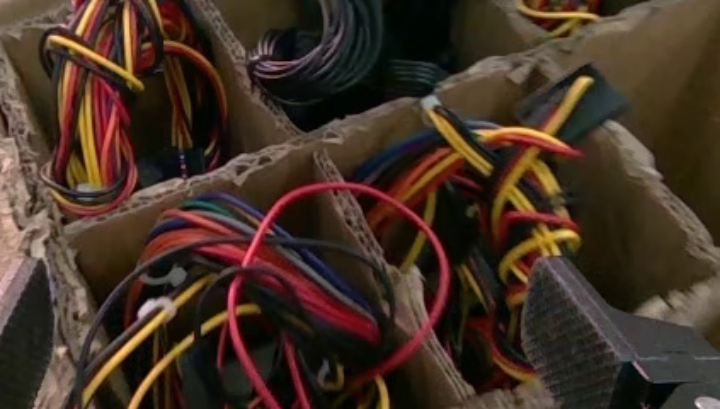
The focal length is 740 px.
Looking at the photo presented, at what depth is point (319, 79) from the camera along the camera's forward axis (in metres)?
0.23

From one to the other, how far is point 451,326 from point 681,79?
5.69 inches

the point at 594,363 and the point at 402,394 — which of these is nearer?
the point at 594,363

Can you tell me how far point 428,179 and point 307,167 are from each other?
0.04 m

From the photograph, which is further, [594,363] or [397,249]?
[397,249]

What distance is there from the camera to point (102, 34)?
207mm

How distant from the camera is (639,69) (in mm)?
285

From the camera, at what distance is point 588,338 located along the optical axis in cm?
13.0

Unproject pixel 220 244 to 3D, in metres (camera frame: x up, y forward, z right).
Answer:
(-0.010, 0.186, -0.036)

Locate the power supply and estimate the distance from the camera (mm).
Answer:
[251, 368], 156 mm

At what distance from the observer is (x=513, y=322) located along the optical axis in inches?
8.65

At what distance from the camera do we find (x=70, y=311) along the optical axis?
0.19m

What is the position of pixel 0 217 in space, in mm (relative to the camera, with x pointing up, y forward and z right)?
(-3, 193, -100)

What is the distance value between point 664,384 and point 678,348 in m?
0.01

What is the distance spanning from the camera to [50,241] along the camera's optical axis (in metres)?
0.19

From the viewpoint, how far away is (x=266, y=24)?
30.1cm

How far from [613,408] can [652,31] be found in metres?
0.19

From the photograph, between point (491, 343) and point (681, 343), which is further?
point (491, 343)
